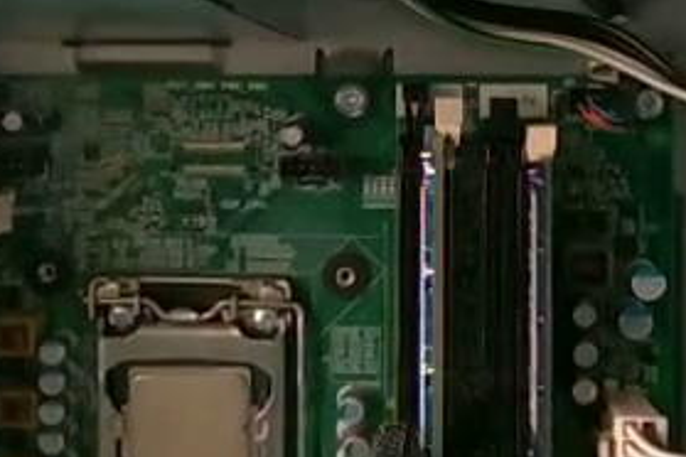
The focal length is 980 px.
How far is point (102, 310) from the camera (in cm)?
24.0
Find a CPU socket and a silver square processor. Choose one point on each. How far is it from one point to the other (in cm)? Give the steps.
CPU socket: pixel (197, 355), depth ≈ 23.7 cm
Silver square processor: pixel (188, 445), depth ≈ 23.6 cm
Gap across the image ≈ 2.2 cm
Depth gap = 23.7 - 23.6 = 0.1 cm
Straight-line distance = sqrt(gap across the image^2 + depth gap^2) = sqrt(2.2^2 + 0.1^2) = 2.2 cm
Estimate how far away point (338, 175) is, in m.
0.239
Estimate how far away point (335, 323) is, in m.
0.241
